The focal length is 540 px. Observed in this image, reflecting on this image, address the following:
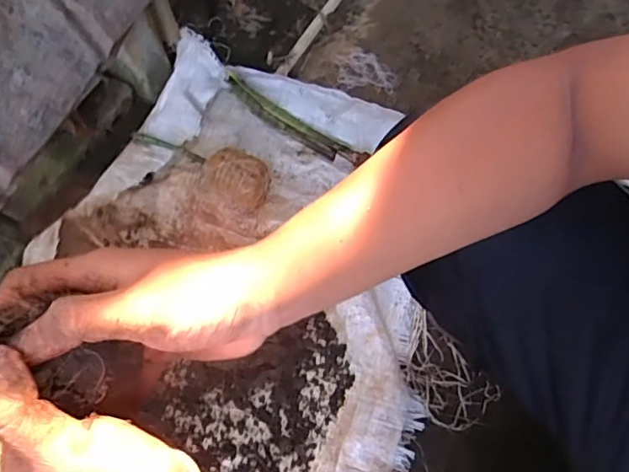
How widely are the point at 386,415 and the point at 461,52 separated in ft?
2.146

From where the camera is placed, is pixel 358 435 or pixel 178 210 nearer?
pixel 358 435

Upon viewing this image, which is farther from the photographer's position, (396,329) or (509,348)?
(396,329)

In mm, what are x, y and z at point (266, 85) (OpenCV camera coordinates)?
(-83, -260, 938)

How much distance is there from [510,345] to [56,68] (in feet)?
1.811

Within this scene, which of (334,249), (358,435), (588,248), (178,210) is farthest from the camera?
(178,210)

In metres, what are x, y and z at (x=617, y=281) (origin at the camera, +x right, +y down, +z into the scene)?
(0.251, 0.037, 0.437)

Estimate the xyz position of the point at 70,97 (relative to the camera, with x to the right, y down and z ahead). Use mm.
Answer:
(-280, -159, 633)

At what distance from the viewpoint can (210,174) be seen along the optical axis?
32.44 inches

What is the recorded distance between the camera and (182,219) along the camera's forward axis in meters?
0.846

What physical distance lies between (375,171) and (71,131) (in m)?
0.643

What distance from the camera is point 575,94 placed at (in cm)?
33.7

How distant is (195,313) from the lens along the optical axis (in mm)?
276

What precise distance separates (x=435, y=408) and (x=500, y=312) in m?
0.302

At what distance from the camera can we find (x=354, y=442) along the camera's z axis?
0.690 metres

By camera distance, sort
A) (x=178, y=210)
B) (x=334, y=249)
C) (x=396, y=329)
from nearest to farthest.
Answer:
(x=334, y=249)
(x=396, y=329)
(x=178, y=210)

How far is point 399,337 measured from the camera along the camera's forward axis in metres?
0.762

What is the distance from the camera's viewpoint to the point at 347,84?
95.2cm

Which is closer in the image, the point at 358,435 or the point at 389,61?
the point at 358,435

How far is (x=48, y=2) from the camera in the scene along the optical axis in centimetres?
57.4

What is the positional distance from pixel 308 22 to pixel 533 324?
753 mm

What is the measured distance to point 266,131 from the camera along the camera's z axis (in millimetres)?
910

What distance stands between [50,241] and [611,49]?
0.686 meters
